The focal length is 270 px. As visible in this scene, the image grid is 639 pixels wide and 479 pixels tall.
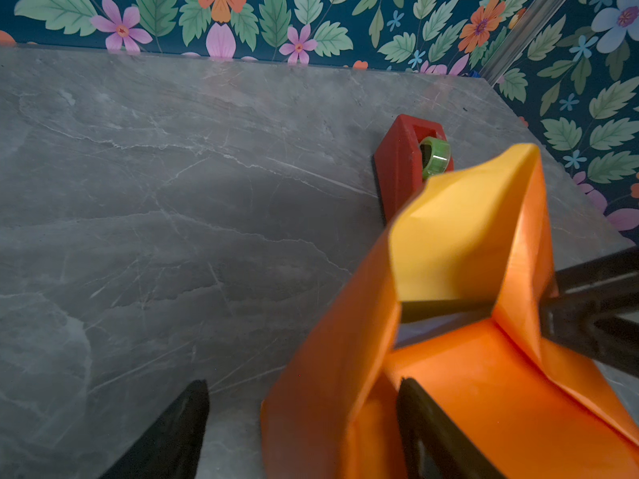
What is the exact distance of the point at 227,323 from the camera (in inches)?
8.41

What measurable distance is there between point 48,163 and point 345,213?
11.23 inches

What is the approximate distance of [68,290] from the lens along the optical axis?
190 millimetres

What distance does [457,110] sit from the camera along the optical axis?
1.662 ft

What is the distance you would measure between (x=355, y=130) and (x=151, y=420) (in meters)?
0.372

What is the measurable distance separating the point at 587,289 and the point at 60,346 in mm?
289

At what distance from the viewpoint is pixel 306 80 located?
0.404 m

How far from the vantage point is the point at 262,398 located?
0.197 m

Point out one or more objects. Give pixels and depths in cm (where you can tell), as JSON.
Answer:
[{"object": "gift box", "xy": [435, 329]}, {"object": "red tape dispenser", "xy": [398, 166], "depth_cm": 30.4}]

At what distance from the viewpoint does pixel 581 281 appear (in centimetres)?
10.4

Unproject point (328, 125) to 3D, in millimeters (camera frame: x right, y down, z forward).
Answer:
(12, -149, 373)

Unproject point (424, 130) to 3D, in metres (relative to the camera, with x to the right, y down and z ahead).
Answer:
(0.119, -0.117, 0.313)

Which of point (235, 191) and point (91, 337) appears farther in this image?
point (235, 191)

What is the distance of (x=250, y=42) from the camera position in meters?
0.396

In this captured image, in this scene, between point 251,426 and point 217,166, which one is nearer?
point 251,426

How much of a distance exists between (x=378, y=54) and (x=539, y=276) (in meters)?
0.499

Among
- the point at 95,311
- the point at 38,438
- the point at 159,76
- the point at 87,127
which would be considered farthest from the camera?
the point at 159,76

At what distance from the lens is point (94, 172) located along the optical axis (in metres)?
0.240
